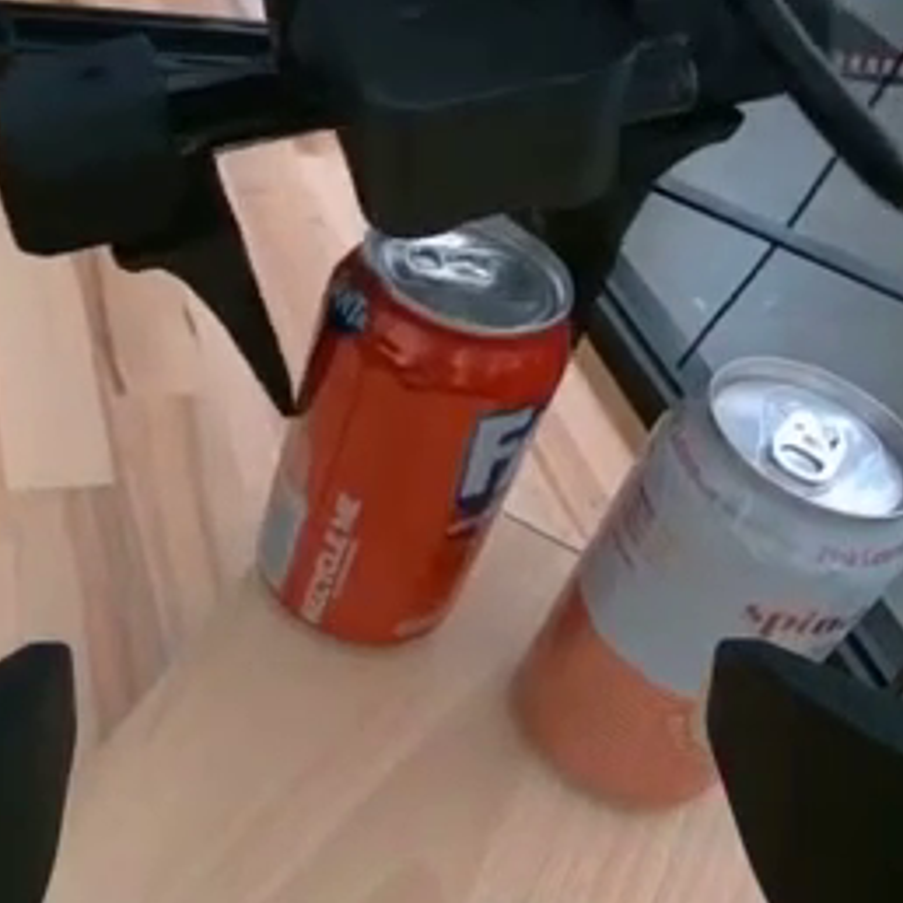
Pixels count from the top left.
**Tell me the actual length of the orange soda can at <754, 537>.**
13.3 cm

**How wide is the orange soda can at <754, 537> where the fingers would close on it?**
6.2 cm

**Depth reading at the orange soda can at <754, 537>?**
26.0 cm

